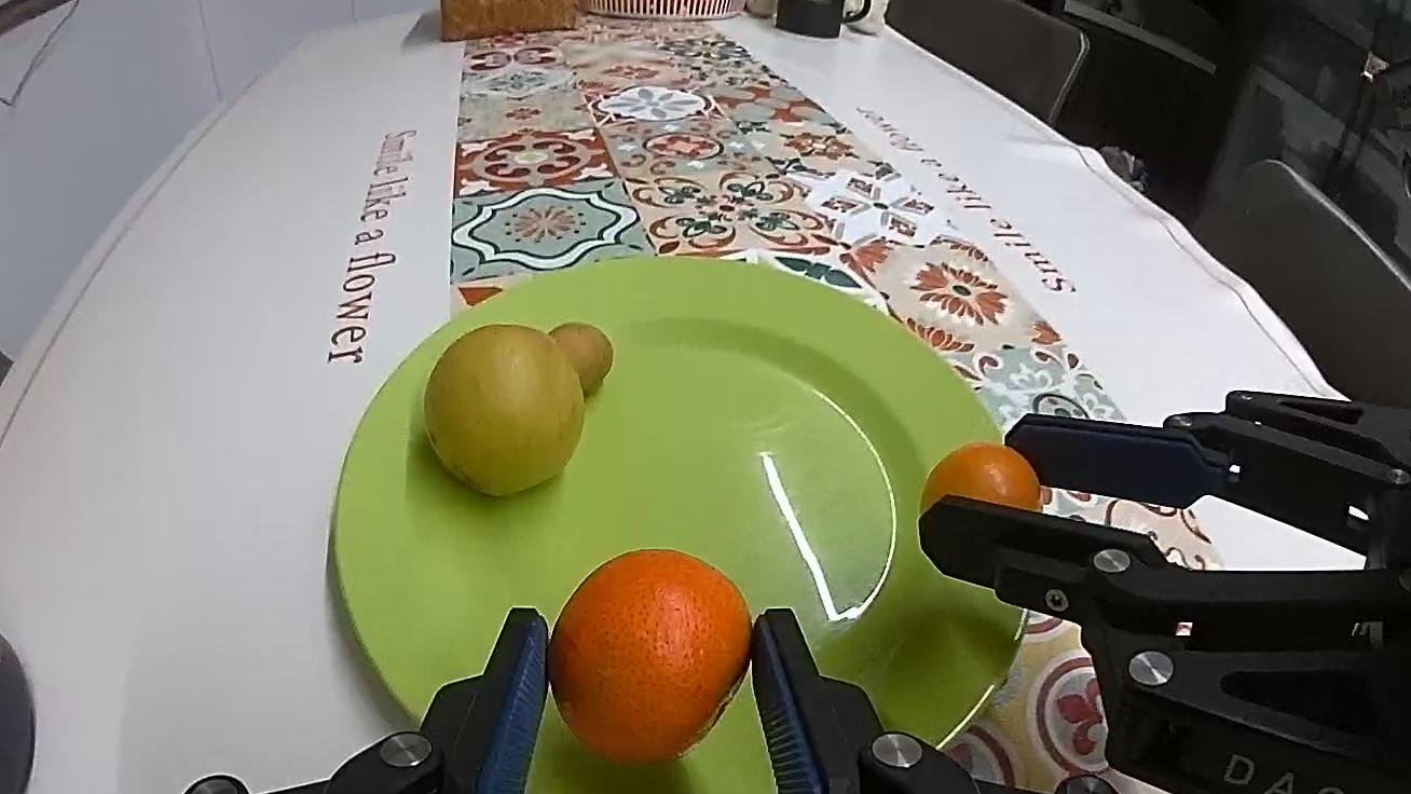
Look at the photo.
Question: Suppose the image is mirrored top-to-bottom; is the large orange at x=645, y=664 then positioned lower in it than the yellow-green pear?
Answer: no

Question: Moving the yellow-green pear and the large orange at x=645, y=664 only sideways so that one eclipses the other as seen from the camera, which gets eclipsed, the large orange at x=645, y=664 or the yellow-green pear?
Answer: the yellow-green pear

